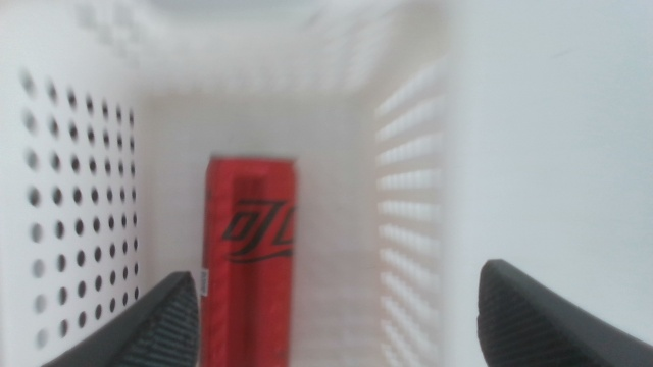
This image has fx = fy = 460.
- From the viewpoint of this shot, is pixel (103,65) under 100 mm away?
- no
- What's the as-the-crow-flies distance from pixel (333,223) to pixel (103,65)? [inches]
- Estimated: 6 in.
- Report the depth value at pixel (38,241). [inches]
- Around 8 in.
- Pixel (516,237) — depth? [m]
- Somewhere near 0.33 m.
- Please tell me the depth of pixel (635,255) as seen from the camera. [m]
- Roughly 0.33 m.
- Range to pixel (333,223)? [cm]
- Somewhere near 28 cm.
